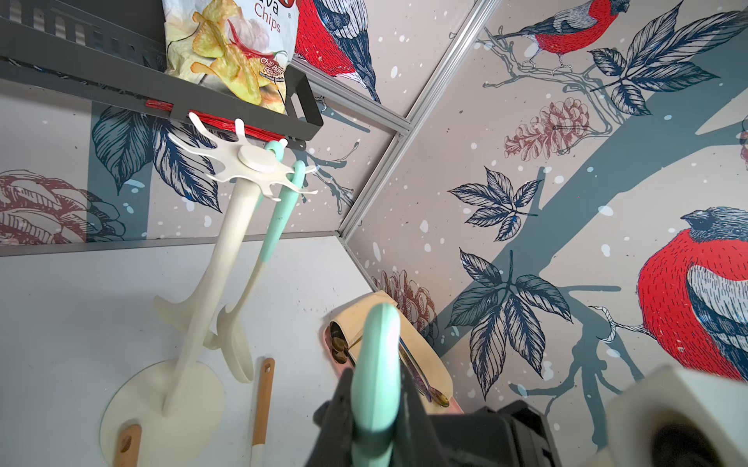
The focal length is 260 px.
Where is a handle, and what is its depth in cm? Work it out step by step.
Pixel: (376, 355)
Edge pixels: (351, 384), (400, 384)
Span in the image = 400 - 351 = 49 px
True span ≈ 1.3 cm
Depth = focal length × true span / span in the image = 260 × 1.3 / 49 = 6.9 cm
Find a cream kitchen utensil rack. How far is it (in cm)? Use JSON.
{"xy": [255, 159], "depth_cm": 18.7}
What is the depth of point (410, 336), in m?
0.743
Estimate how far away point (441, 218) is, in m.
0.765
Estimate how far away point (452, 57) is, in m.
0.707
